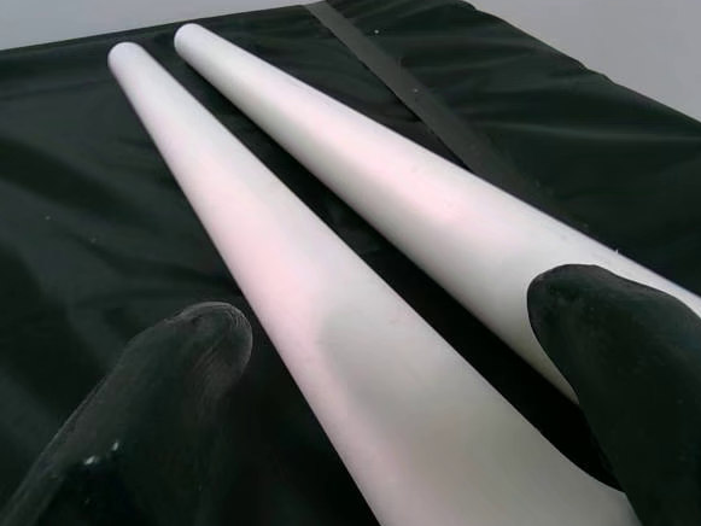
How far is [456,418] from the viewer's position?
10.2 cm

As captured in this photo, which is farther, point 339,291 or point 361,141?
point 361,141

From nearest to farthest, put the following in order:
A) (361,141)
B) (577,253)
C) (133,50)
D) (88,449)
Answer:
(88,449) < (577,253) < (361,141) < (133,50)

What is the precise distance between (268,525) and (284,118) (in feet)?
0.56

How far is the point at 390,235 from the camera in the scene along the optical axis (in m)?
0.18

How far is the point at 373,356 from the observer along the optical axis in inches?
4.73

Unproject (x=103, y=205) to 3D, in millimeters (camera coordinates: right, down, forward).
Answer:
(-111, -26, 219)

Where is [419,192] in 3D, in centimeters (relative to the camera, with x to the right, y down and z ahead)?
(2.3, -2.4, 16.6)

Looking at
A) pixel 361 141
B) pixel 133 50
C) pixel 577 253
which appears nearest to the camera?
pixel 577 253

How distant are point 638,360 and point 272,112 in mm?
204

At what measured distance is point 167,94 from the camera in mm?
236

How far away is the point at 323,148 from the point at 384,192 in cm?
4.3

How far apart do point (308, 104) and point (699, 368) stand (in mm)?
194

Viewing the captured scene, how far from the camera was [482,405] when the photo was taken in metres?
0.10

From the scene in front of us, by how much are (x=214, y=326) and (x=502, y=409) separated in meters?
0.06

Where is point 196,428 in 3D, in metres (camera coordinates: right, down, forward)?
(-0.023, 0.024, 0.071)

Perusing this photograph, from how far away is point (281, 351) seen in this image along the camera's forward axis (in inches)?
5.40

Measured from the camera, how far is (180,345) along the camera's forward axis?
7.7cm

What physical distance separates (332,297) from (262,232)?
0.123 feet

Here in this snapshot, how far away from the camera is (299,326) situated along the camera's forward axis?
0.13 meters

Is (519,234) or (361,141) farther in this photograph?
(361,141)

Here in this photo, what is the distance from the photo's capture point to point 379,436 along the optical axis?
10.8 cm

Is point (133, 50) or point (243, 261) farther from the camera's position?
point (133, 50)
